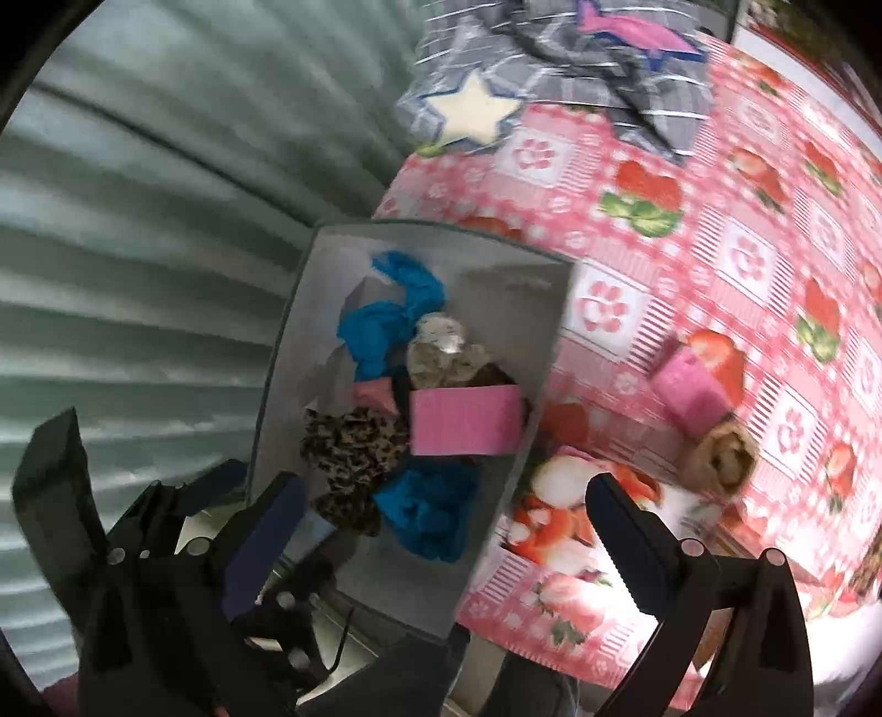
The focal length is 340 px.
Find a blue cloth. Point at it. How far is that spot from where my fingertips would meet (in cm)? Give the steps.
Where the fingertips would meet: at (443, 470), depth ~ 12.9 cm
Blue cloth: at (427, 504), depth ~ 26.4 cm
Forward = object depth - fingertip depth = 26.4 - 12.9 = 13.5 cm
Right of the fingertips ~ -1.2 cm
Down from the fingertips ~ 6.7 cm
Straight-line distance = sqrt(forward**2 + right**2 + down**2) = sqrt(13.5**2 + (-1.2)**2 + 6.7**2) = 15.1 cm
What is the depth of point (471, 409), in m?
0.213
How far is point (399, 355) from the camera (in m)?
0.286
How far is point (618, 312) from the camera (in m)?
0.260
